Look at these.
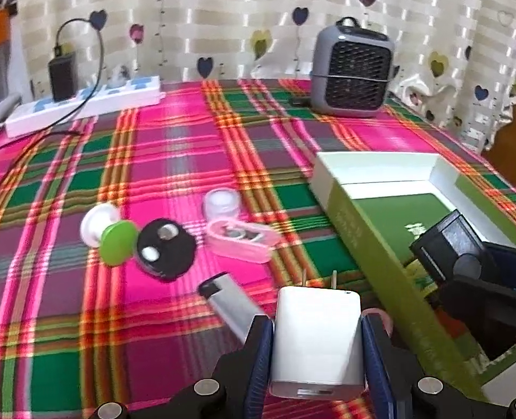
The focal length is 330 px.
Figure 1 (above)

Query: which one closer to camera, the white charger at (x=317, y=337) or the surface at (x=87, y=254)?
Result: The white charger at (x=317, y=337).
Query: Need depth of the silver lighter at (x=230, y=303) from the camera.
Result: 18.4 centimeters.
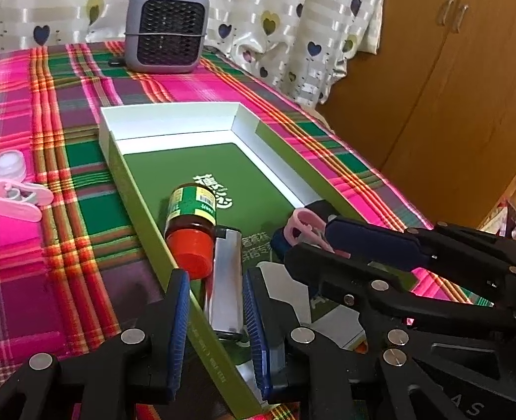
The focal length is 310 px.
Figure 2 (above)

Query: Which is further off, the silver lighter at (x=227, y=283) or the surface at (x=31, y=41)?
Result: The surface at (x=31, y=41).
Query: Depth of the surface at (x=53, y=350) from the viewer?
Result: 11.7 centimeters.
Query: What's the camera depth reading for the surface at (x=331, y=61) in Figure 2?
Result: 92.4 centimeters.
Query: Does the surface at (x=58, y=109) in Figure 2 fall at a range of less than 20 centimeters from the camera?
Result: Nope.
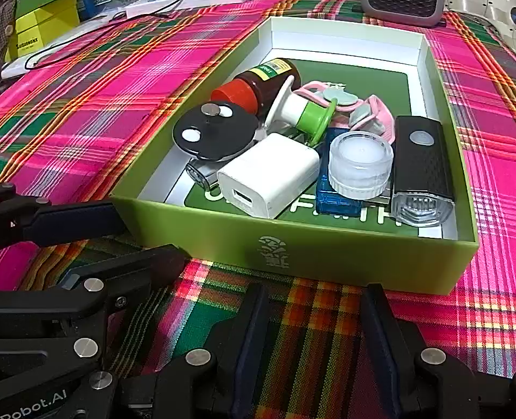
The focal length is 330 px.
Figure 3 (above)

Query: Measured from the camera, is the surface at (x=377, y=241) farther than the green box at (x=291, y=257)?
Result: Nope.
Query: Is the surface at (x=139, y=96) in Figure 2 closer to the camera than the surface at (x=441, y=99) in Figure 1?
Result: Yep.
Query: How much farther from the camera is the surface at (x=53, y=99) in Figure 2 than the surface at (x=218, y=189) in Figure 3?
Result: 9.8 centimeters.
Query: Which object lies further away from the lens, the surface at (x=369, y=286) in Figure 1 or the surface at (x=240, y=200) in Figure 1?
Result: The surface at (x=240, y=200) in Figure 1.
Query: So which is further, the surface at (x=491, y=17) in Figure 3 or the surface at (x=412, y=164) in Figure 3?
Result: The surface at (x=491, y=17) in Figure 3.
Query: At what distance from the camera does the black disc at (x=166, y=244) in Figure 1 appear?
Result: 20.9 centimeters.
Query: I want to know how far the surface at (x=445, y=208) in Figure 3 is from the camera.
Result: 12.7 centimeters.
